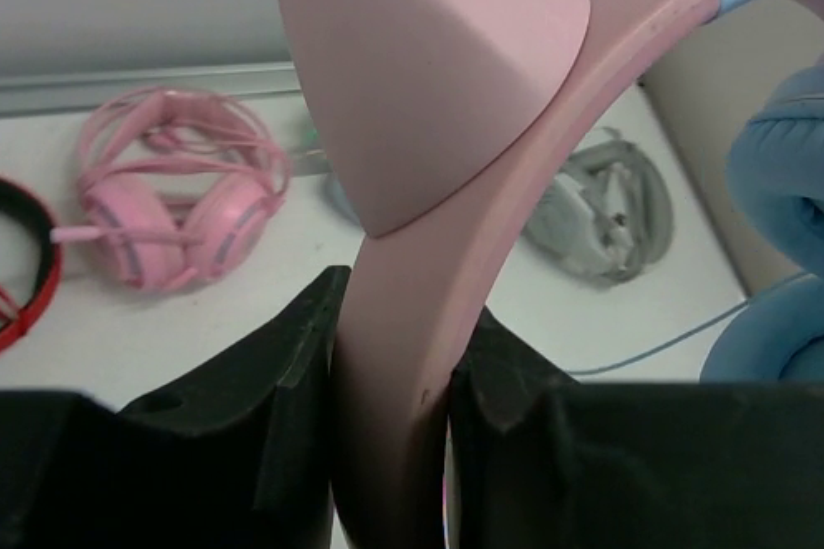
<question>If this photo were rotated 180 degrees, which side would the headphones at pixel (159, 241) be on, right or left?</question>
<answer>right</answer>
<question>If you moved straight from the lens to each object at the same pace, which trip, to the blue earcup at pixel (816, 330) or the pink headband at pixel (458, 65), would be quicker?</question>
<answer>the pink headband</answer>
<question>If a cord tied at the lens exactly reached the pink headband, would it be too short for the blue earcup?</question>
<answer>yes</answer>
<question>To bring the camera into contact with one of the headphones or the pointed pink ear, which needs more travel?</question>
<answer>the headphones</answer>
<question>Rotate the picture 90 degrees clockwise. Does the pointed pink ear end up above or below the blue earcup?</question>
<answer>above</answer>
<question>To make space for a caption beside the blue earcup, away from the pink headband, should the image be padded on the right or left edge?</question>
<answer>right</answer>
